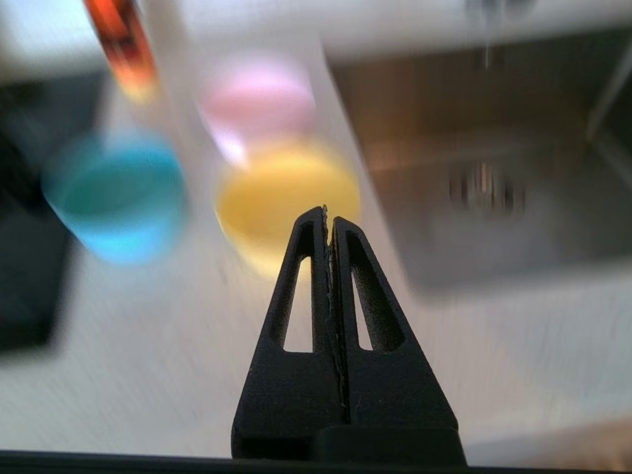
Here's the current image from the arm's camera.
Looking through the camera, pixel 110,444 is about 28.4 cm away.
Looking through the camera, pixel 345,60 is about 61.6 cm away.
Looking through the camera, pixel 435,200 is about 71.1 cm away.
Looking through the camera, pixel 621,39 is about 68.3 cm away.
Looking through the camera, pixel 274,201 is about 40.7 cm away.
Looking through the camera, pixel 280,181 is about 40.2 cm away.
